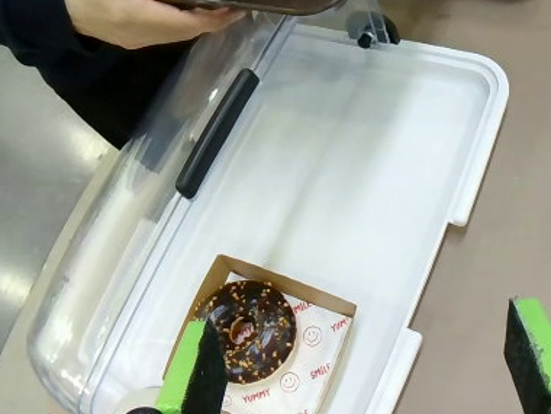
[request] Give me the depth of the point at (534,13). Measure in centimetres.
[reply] 50.9 centimetres.
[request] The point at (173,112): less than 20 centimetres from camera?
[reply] Nope.
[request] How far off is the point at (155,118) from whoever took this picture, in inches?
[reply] 15.5 inches.
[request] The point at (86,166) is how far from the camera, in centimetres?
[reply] 191.8 centimetres.
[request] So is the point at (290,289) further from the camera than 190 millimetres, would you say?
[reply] Yep.
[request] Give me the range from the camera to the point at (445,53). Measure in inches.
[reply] 19.6 inches.
